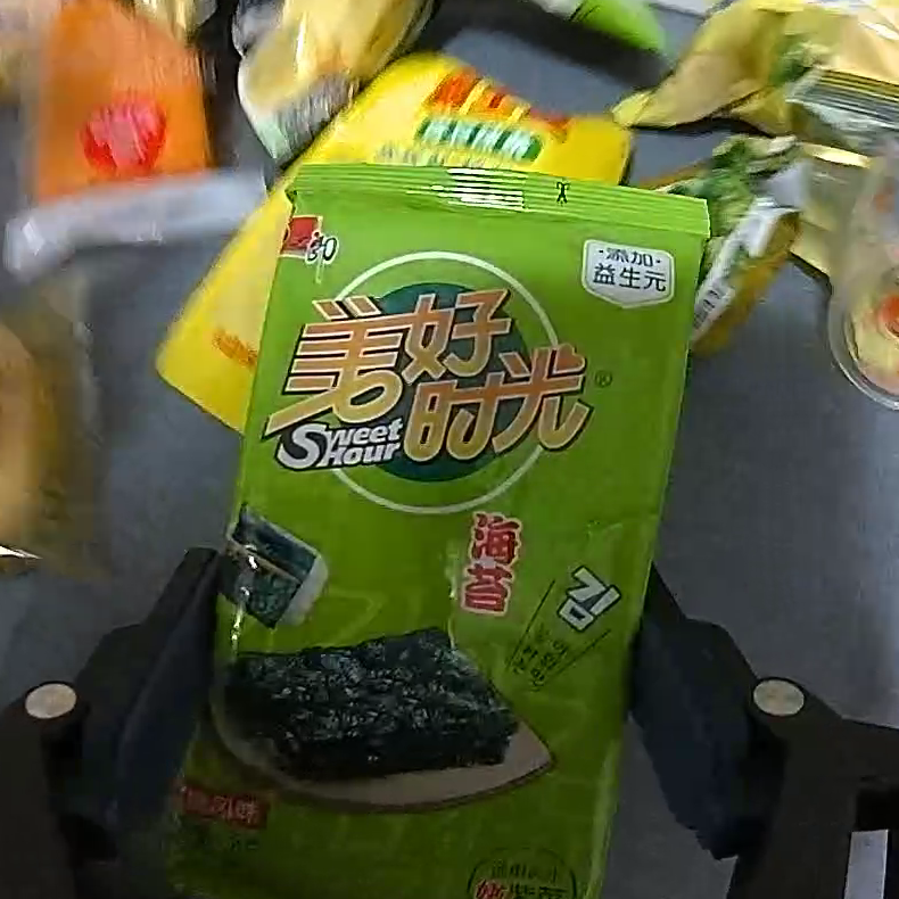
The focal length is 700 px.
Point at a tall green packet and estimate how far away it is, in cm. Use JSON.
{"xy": [398, 772], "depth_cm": 8.5}
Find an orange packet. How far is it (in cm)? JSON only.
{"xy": [121, 95], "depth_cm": 18.3}
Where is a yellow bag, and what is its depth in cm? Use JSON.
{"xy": [430, 109], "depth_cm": 17.5}
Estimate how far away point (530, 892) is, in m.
0.077
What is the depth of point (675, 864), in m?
0.114
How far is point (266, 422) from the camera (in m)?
0.098
